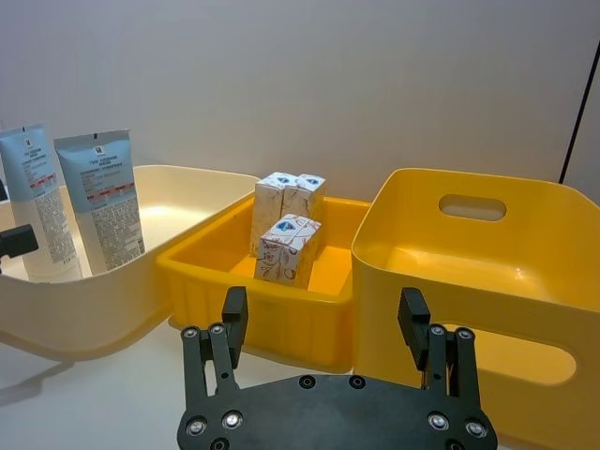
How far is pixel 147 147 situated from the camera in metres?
0.629

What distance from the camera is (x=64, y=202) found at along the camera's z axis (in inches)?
16.78

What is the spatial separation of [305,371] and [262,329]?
5.0 cm

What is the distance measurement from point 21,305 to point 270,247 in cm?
20.3

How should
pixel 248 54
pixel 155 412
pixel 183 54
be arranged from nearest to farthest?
1. pixel 155 412
2. pixel 248 54
3. pixel 183 54

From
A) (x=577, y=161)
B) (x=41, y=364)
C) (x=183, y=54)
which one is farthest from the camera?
(x=183, y=54)

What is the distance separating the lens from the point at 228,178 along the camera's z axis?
582mm

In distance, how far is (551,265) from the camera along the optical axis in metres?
0.421

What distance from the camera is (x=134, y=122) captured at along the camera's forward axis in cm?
62.0

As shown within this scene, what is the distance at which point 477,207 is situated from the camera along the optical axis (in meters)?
0.471

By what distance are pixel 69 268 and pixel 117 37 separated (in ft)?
1.277

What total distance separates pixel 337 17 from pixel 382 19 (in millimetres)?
56

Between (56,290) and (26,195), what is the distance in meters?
0.129

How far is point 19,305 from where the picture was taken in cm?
29.0

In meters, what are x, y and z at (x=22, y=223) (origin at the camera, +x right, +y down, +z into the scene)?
(-0.269, -0.001, 0.352)

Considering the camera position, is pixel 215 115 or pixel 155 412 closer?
pixel 155 412

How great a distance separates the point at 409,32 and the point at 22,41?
66.5 cm

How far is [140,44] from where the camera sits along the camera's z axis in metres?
0.566

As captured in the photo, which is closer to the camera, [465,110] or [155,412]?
[155,412]

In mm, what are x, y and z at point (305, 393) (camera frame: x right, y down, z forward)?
(1, 54, 118)

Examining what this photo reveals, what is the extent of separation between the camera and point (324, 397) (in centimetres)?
11.6

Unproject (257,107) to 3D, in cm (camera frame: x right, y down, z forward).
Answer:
(-6.4, -17.0, 53.2)

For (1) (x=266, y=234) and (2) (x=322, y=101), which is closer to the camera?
(1) (x=266, y=234)
